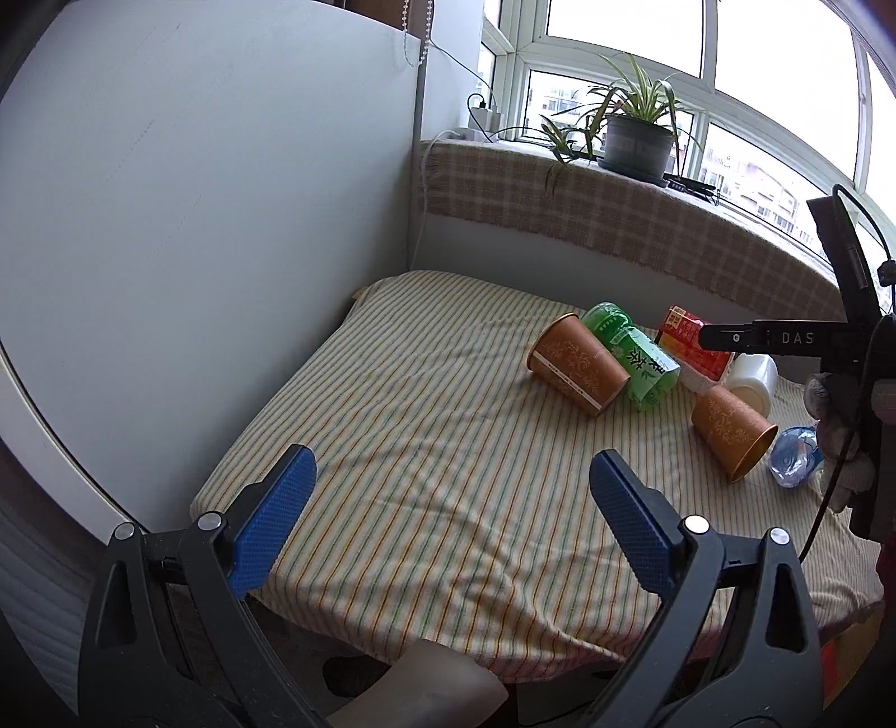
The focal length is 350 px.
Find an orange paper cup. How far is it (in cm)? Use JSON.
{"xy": [567, 355], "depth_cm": 29.2}
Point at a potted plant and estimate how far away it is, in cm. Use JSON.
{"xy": [630, 110], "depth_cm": 43.3}
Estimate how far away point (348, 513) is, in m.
0.210
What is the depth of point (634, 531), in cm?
7.4
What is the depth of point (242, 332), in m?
0.311
